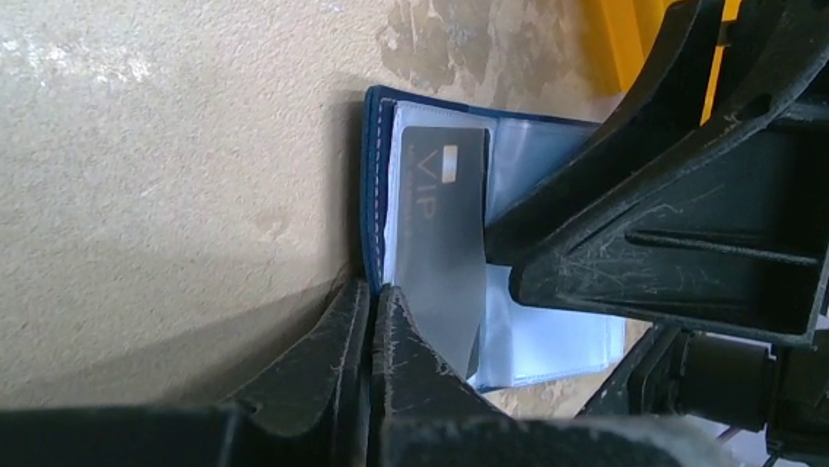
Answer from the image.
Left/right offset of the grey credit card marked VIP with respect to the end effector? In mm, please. 20 mm right
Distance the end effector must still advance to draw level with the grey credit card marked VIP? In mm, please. 38 mm
